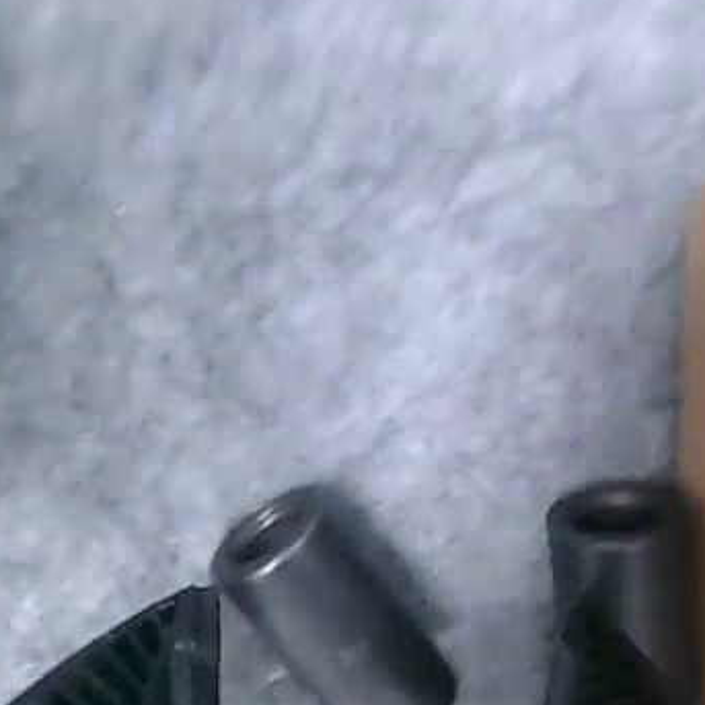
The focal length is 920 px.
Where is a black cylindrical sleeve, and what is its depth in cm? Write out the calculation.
Pixel: (336, 625)
Endpoints: (287, 661), (387, 585)
Size in the image = sqrt((387 - 287)^2 + (661 - 585)^2) = 126 px
Actual size ≈ 1.6 cm
Distance = focal length * actual size / size in the image = 920 * 1.6 / 126 = 11.7 cm
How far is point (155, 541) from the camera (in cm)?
12.6
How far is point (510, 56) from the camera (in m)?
0.109
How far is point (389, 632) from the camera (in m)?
0.119
